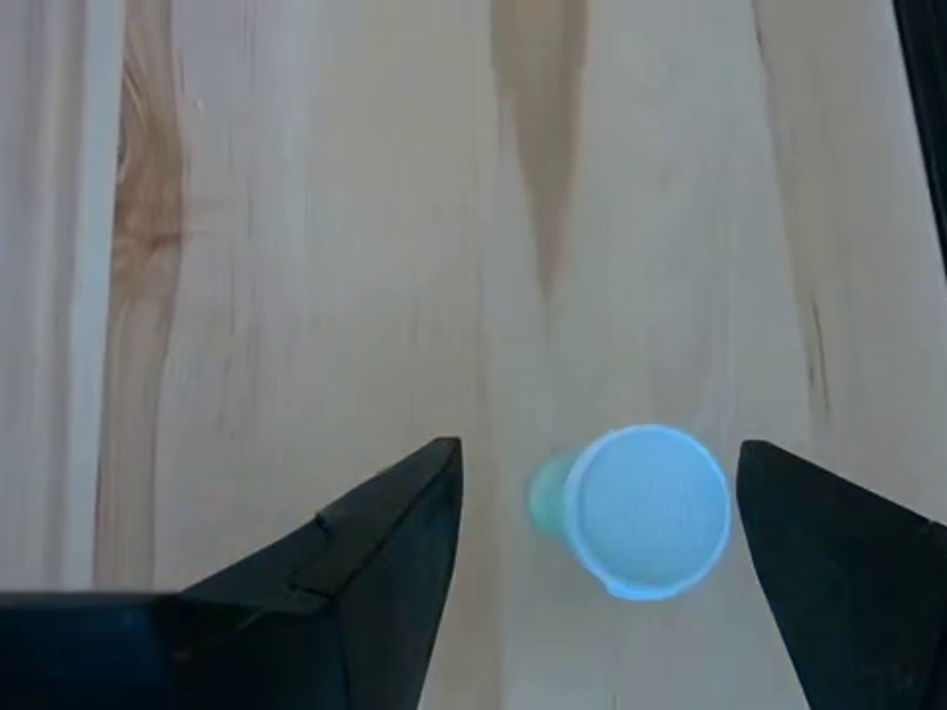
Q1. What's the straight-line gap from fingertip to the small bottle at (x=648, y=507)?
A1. It's 1.5 centimeters.

